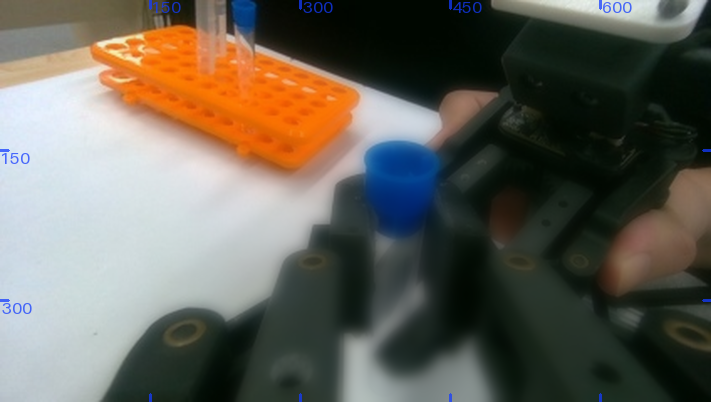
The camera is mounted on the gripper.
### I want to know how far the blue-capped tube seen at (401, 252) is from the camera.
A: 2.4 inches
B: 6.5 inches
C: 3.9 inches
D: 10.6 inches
C

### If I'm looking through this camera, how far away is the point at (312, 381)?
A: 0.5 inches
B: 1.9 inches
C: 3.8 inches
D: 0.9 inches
B

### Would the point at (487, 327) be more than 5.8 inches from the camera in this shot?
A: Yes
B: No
B

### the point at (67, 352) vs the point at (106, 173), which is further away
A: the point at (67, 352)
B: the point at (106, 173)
B

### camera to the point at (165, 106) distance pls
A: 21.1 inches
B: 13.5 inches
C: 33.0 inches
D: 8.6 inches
B

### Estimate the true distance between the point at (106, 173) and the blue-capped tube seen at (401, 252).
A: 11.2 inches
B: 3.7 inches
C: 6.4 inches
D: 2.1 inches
A

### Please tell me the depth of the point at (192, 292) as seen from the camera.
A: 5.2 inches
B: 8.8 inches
B

